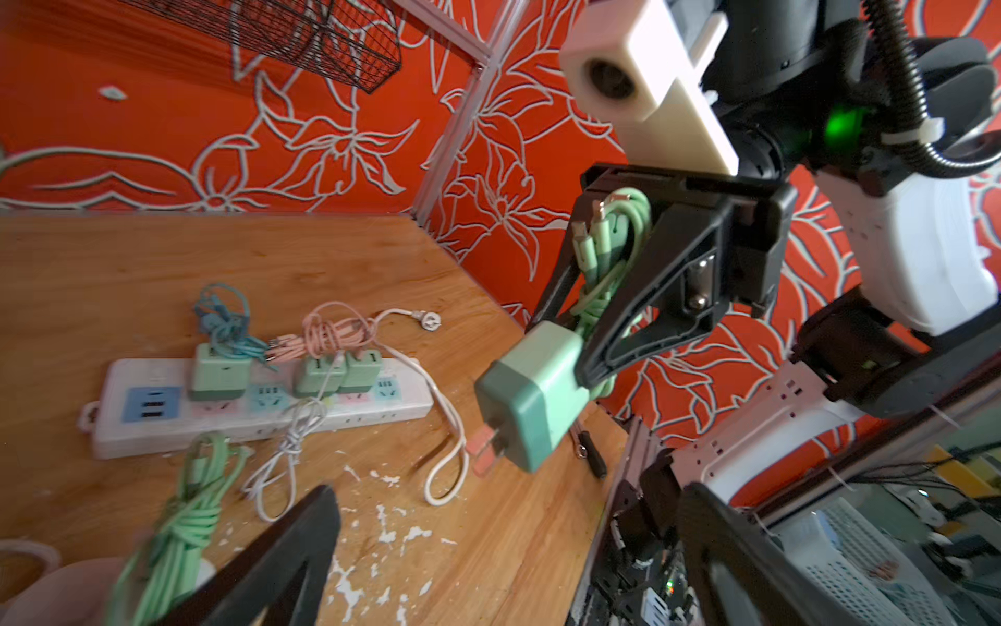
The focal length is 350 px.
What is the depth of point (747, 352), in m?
0.679
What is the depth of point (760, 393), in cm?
39.3
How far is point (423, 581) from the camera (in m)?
0.345
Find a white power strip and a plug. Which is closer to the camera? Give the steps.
White power strip: at (147, 420), depth ≈ 29.6 cm
Plug: at (529, 394), depth ≈ 12.8 cm
Compare the depths: 12.8 < 29.6
Answer: plug
